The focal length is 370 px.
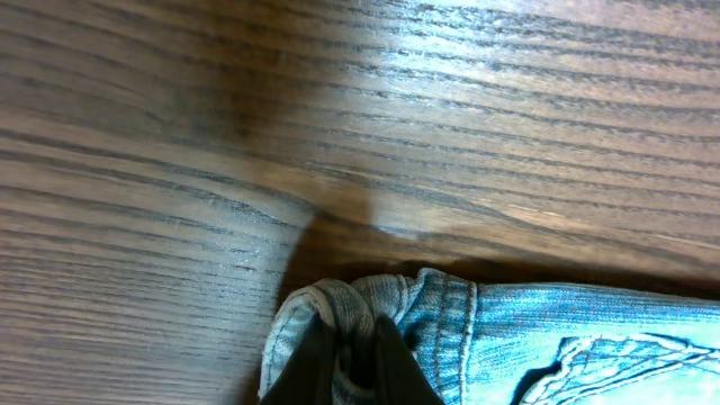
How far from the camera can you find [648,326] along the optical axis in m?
0.118

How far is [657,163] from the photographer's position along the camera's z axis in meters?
0.101

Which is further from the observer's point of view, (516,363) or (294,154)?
(516,363)

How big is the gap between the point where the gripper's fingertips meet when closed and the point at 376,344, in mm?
11

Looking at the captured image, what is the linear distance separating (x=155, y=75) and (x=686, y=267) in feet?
0.546

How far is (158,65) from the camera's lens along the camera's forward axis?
78 millimetres

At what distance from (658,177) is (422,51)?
0.079m

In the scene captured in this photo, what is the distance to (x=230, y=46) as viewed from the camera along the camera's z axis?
3.04 inches

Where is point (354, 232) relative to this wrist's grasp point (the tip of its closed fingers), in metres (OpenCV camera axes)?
(-0.001, -0.026, 0.007)

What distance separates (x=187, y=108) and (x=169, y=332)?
0.238 feet

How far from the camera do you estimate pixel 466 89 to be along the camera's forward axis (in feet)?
0.283

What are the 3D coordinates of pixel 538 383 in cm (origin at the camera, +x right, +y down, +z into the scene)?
(6.2, 6.3, 12.7)

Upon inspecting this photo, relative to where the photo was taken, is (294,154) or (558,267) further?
(558,267)

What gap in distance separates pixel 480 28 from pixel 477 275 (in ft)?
0.230

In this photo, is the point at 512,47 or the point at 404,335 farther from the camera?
the point at 404,335

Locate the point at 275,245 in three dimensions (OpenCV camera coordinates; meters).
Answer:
(-0.024, 0.012, 0.102)

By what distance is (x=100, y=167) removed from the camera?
0.087 meters

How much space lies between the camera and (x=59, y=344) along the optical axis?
0.368ft

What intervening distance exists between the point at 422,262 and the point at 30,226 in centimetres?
10.5

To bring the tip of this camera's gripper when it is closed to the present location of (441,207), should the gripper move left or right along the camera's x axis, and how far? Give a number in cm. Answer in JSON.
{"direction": "right", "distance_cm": 2.3}

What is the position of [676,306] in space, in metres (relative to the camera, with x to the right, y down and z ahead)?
(0.102, 0.033, 0.117)

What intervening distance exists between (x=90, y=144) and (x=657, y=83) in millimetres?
138

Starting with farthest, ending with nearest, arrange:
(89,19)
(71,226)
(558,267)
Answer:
(558,267) > (71,226) > (89,19)

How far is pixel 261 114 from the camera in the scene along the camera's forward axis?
0.278 feet

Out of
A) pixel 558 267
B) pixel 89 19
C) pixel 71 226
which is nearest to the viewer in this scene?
pixel 89 19

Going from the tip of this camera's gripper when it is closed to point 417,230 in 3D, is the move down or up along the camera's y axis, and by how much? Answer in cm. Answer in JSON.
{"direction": "up", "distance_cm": 2.6}

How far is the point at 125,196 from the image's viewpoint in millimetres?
91
